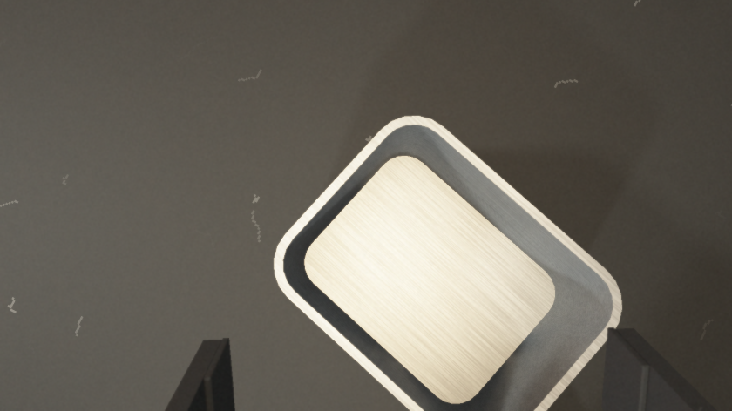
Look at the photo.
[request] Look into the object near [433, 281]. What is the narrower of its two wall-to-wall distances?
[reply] Approx. 6 centimeters
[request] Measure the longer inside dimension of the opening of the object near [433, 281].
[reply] Approx. 8 centimeters
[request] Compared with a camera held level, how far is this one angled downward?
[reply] Approx. 85 deg
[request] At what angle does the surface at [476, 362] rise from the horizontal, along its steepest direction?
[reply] Approx. 0 deg
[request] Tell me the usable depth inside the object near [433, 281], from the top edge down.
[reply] Approx. 5 centimeters
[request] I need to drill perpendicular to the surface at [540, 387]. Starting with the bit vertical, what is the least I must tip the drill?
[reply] Approx. 90 deg
